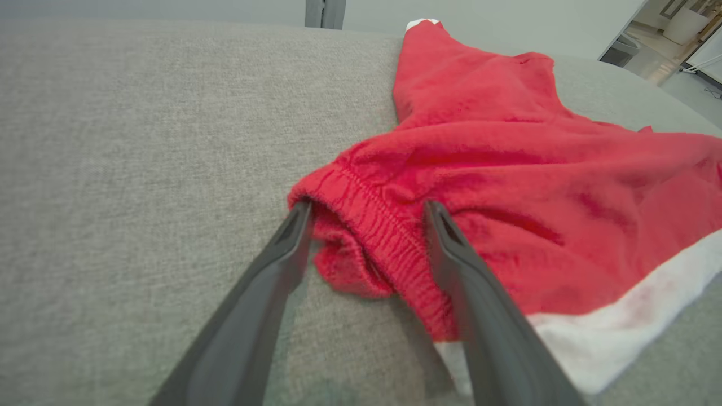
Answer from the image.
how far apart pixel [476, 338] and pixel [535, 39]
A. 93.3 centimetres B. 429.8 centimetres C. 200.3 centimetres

A

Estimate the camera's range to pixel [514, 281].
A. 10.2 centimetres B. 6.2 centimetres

A

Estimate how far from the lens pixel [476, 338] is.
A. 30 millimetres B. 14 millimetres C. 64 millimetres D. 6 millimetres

C

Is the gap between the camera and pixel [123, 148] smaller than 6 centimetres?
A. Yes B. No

B

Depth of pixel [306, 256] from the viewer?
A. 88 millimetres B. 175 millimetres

A

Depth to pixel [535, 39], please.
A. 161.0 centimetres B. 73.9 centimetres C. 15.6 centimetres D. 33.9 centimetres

B

